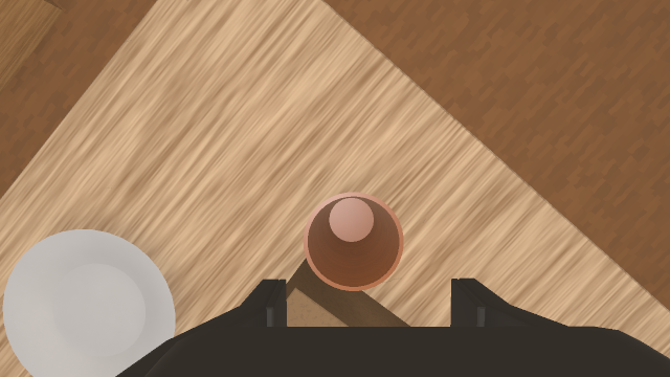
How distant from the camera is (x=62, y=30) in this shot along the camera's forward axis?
1.21 m

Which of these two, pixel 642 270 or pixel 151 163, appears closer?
pixel 151 163

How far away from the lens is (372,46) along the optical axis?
12.67 inches

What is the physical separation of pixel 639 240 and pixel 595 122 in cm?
43.6

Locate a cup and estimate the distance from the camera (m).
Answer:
(353,241), 0.331 m

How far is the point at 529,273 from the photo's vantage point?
0.33 metres

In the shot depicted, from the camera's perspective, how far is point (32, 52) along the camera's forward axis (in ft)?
4.00

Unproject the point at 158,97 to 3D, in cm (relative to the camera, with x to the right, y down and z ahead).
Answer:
(-16.8, -8.6, 33.2)

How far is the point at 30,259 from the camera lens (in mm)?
331

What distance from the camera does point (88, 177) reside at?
13.38 inches

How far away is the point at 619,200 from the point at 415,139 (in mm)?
1245

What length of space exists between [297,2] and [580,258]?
1.168 ft

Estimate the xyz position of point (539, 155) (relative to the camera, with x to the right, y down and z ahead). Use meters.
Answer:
(0.696, -0.112, 1.188)

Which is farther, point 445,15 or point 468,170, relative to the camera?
point 445,15

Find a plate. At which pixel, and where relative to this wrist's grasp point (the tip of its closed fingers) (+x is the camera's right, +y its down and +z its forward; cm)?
(86,306), offset (-25.8, 7.4, 21.6)

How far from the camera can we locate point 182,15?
1.068 ft

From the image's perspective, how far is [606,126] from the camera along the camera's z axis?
1173 millimetres

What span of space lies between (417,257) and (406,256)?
1.0 centimetres
